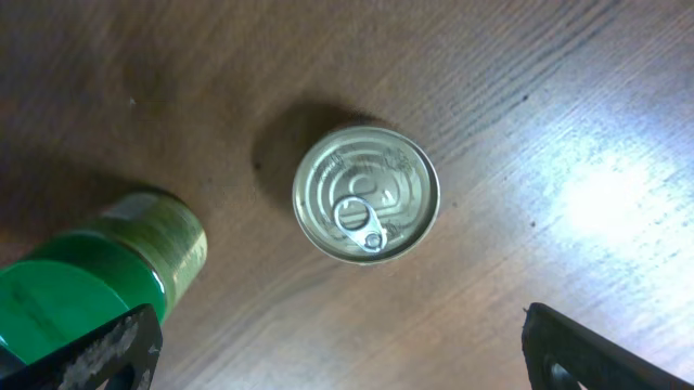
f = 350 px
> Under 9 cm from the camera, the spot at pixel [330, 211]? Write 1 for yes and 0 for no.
0
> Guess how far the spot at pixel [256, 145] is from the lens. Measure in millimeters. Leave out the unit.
207
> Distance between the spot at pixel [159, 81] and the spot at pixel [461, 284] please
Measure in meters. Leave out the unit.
0.226
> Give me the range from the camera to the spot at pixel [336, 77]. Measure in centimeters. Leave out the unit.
19.3
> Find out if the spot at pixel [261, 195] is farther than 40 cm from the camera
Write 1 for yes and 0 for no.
0
